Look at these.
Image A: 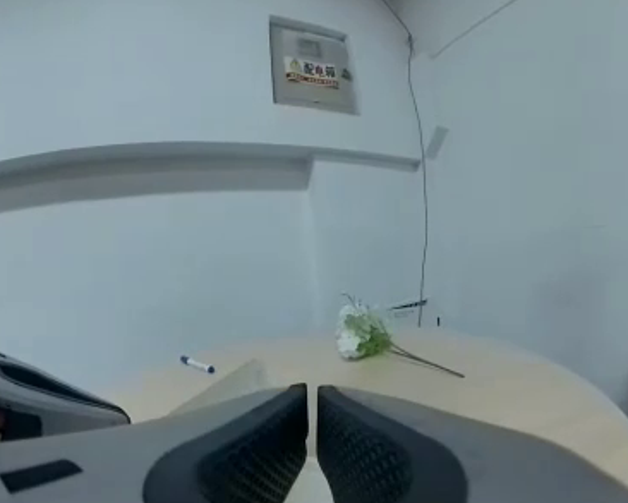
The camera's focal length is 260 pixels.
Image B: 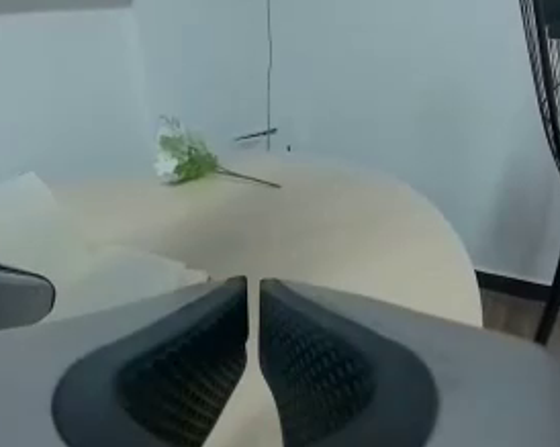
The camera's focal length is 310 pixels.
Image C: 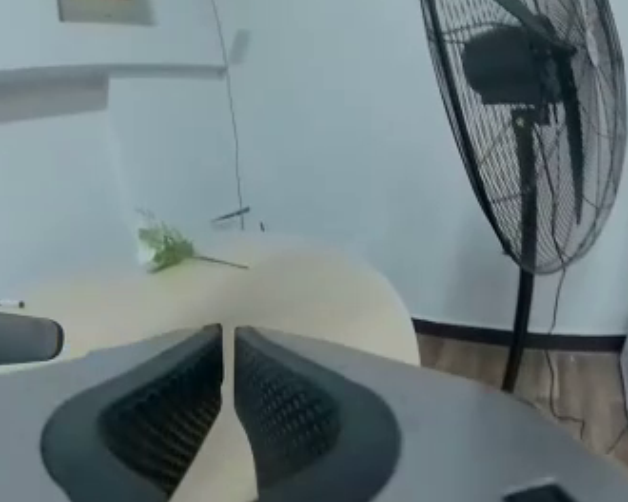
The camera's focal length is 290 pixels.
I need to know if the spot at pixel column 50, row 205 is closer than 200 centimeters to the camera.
yes
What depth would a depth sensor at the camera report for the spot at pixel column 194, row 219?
138.2 centimeters from the camera.
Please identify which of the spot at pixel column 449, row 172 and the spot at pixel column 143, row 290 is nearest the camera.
It looks like the spot at pixel column 143, row 290 is nearer.
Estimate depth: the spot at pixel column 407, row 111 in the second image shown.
Depth: 120.5 centimeters.
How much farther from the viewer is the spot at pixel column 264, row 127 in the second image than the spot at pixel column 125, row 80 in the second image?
Around 51.1 centimeters deeper.
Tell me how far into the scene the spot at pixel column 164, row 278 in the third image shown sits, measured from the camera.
About 59.2 centimeters.
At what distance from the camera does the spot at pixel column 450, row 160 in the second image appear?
Somewhere near 118.3 centimeters.
